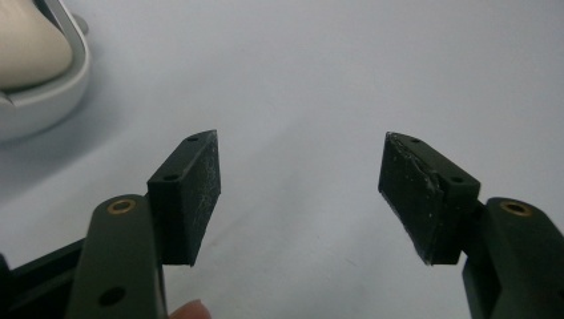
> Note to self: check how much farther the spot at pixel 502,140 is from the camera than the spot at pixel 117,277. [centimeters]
Looks like 15cm.
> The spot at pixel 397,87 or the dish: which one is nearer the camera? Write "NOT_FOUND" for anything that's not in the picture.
The dish is closer to the camera.
